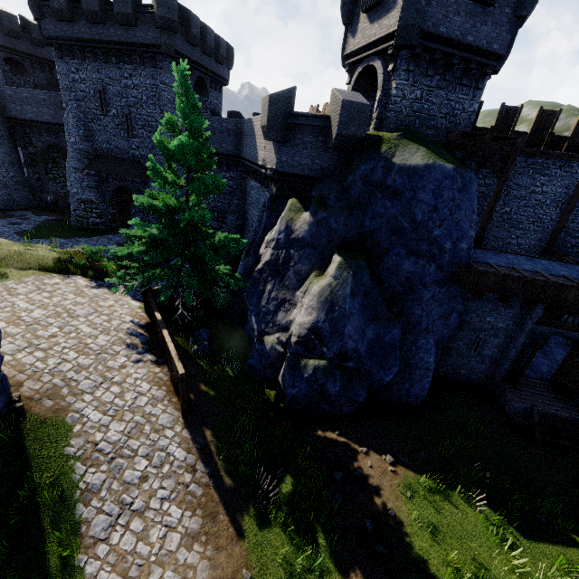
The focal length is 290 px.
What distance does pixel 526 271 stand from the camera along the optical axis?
40.2 ft

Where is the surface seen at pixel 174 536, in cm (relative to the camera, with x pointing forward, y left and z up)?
(718, 286, -614)

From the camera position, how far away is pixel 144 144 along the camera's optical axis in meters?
24.0

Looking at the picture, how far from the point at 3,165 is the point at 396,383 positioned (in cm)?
3967

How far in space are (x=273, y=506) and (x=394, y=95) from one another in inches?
646

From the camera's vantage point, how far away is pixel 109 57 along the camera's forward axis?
21.9 m

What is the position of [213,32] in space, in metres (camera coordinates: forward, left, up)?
(24.31, 6.42, 21.62)

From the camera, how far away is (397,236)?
12.0 meters

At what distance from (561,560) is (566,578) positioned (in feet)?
1.40

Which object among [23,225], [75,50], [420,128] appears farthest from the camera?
[23,225]

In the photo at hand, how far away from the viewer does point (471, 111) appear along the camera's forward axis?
1429 centimetres

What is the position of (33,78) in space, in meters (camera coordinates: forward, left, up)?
(30.36, 26.90, 22.15)

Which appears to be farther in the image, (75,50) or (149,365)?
(75,50)

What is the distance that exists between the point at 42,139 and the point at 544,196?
42.6 meters

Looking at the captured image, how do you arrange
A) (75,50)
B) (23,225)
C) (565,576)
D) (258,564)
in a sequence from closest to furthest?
(258,564), (565,576), (75,50), (23,225)

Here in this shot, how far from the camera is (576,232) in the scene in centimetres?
1666

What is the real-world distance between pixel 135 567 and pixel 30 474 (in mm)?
3454

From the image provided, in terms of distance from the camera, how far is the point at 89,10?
65.7ft

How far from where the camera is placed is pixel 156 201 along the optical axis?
11945 millimetres

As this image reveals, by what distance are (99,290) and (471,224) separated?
17.3 metres

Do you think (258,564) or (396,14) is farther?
(396,14)

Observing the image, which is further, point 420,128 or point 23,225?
point 23,225

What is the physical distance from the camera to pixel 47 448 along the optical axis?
779 cm
